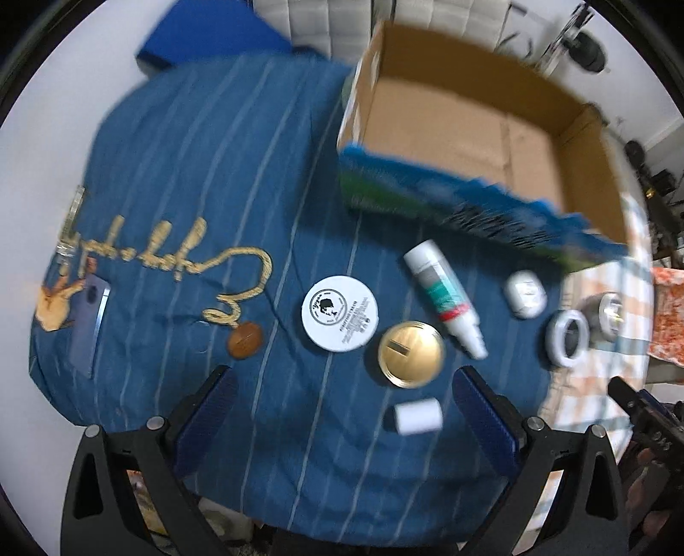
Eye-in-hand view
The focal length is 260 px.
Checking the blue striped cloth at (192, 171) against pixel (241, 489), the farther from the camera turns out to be the blue striped cloth at (192, 171).
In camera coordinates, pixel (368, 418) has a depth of 23.6 centimeters.
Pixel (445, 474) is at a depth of 22.3 centimeters.
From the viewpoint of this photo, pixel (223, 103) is 28.0 centimeters away.
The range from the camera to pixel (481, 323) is 24.4 centimeters.
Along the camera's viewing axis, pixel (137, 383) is 23.0 centimeters out.
